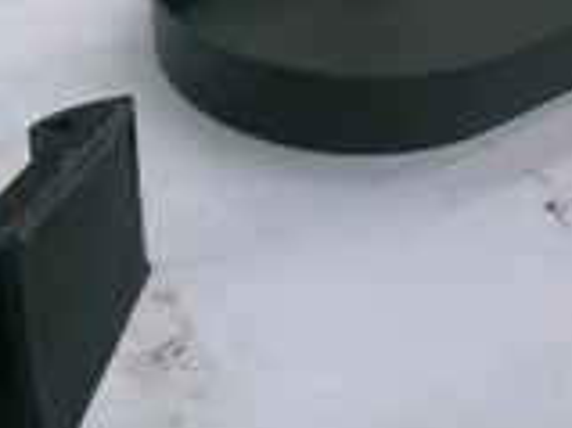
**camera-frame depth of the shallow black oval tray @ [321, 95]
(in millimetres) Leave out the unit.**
233

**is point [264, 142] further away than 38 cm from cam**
no

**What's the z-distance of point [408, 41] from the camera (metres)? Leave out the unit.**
0.297

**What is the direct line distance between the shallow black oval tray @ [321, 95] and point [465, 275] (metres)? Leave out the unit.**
0.068

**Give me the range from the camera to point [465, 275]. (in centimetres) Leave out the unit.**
21.2

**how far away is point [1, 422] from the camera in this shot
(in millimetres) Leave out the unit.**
79

